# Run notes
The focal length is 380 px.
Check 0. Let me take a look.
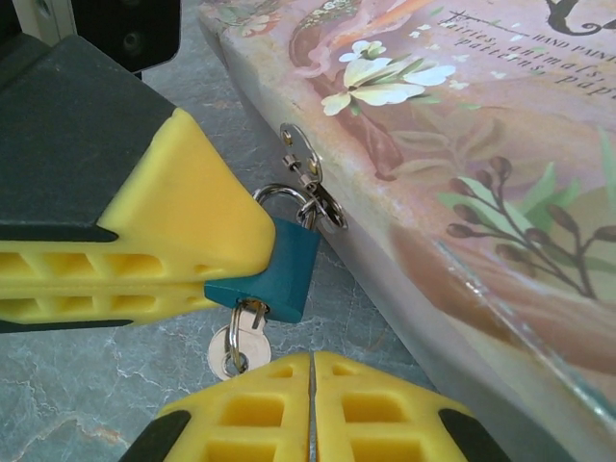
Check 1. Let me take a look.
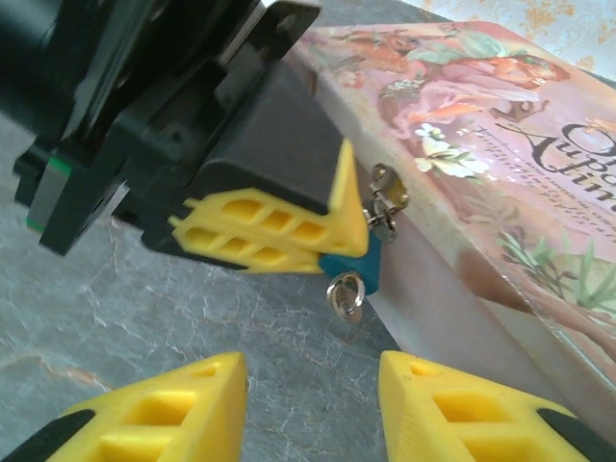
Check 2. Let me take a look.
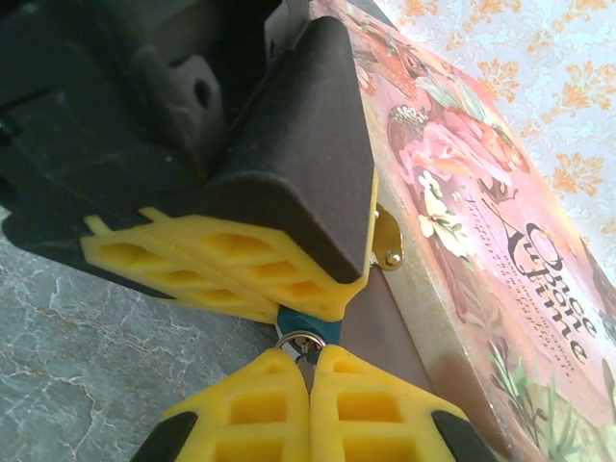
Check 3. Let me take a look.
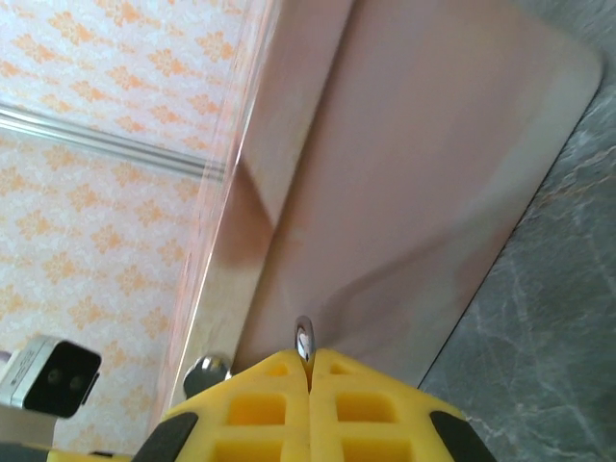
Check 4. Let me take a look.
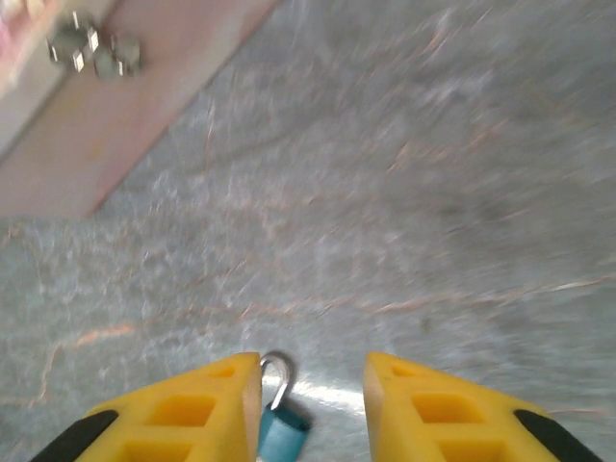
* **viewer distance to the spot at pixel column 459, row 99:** 16 cm
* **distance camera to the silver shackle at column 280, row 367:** 19 cm
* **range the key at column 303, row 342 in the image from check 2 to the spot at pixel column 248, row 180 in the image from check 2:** 6 cm
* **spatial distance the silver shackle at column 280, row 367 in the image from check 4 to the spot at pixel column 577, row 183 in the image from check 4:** 16 cm
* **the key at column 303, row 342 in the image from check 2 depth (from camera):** 9 cm
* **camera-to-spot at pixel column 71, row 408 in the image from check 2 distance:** 14 cm
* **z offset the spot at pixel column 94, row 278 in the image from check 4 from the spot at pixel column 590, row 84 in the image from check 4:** 10 cm
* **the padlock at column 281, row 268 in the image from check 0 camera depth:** 9 cm
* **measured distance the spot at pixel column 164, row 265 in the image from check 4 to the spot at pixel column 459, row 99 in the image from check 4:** 18 cm
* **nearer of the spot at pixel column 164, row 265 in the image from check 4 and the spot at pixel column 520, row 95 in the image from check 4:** the spot at pixel column 520, row 95 in the image from check 4
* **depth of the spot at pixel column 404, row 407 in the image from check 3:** 7 cm
